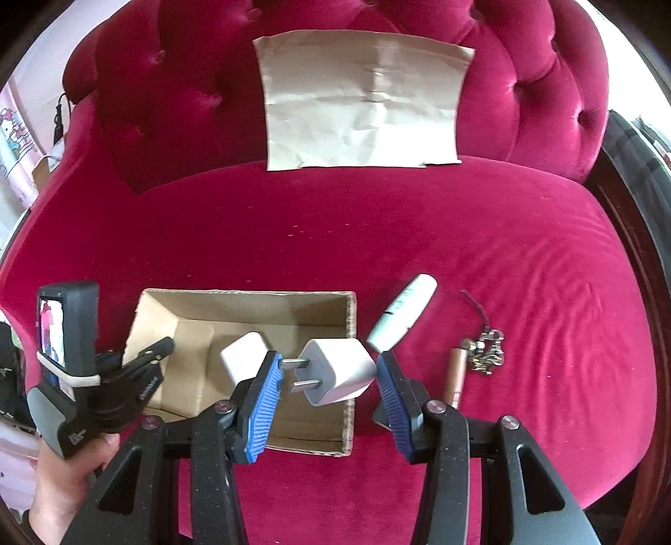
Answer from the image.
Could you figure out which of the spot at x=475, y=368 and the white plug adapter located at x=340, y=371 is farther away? spot at x=475, y=368
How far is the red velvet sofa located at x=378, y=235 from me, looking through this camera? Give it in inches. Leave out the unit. 11.7
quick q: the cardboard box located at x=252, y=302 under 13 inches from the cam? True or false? True
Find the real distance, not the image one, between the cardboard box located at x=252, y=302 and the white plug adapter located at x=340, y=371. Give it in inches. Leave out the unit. 5.0
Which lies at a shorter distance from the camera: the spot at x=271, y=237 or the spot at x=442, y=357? spot at x=442, y=357
